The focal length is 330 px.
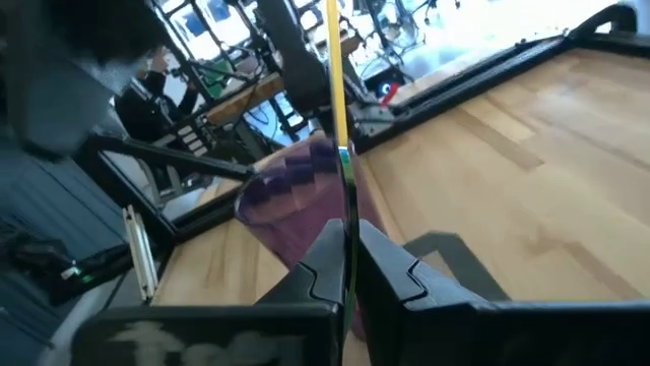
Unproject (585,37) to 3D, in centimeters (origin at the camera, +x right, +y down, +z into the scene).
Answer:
(36.9, -20.3, 46.1)

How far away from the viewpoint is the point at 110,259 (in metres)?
0.630

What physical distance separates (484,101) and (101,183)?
598 mm

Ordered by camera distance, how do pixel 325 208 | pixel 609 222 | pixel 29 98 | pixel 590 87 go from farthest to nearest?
pixel 590 87 → pixel 609 222 → pixel 325 208 → pixel 29 98

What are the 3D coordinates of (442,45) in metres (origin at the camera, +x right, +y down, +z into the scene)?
(1.174, -1.342, 3.246)

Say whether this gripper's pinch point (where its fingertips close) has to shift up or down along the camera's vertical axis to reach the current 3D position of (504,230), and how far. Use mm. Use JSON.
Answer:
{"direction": "down", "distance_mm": 26}

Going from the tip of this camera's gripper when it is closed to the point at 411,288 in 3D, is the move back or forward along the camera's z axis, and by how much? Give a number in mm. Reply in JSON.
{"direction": "back", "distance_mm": 46}

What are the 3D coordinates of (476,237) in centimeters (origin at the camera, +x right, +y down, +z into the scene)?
(14.2, 5.2, 30.4)

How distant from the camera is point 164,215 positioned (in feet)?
1.892

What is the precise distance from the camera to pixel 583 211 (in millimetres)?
273

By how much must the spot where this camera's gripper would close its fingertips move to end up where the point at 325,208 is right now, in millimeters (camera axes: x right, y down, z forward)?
(-9, -3, 77)

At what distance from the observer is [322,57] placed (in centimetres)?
47.1

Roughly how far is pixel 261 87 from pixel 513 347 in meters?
1.602

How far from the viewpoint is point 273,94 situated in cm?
156.4

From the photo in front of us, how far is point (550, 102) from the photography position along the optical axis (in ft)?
1.338

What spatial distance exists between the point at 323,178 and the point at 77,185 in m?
3.553

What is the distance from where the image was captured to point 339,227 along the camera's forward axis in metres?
0.098

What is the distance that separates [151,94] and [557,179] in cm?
171.0

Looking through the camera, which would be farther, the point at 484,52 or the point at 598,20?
the point at 484,52

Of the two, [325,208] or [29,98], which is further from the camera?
[325,208]

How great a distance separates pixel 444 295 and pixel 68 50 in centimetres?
13.5

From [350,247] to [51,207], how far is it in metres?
3.366

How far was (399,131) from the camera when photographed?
20.62 inches

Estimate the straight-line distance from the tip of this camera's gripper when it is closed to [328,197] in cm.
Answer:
7.6

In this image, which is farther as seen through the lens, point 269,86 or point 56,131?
point 269,86

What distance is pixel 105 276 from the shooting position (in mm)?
615

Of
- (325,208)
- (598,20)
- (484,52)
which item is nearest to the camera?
(325,208)
